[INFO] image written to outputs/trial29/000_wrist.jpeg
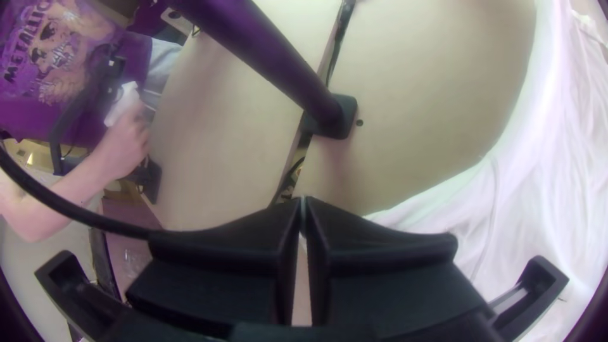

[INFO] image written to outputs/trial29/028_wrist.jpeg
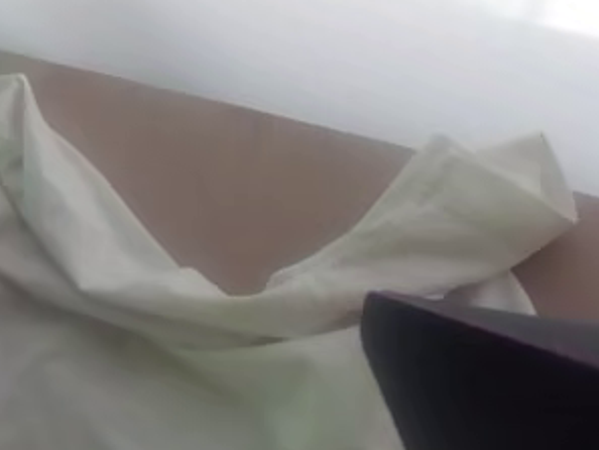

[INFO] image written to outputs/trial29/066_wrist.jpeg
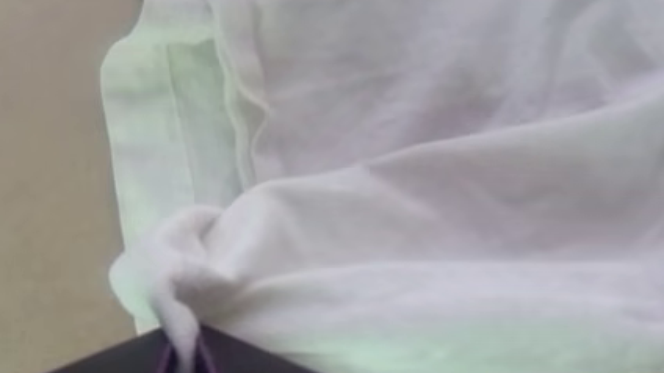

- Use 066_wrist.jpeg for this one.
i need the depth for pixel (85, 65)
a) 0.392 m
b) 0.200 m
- b
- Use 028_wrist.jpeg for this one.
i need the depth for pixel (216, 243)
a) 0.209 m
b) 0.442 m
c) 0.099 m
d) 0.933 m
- b
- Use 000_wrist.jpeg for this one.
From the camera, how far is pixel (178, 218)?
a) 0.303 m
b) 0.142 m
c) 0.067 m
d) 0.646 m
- a
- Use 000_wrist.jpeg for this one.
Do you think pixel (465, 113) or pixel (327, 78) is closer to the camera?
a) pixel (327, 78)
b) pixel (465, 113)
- b
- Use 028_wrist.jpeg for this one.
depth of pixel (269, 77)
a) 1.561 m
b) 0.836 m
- b
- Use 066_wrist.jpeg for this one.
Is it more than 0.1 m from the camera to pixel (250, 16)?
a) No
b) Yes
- b
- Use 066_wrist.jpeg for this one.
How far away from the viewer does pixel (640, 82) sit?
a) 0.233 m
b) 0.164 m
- a
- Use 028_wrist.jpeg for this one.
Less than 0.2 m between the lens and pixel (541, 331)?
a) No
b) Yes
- b
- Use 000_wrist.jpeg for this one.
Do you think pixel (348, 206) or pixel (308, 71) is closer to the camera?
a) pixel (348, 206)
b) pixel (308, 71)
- b
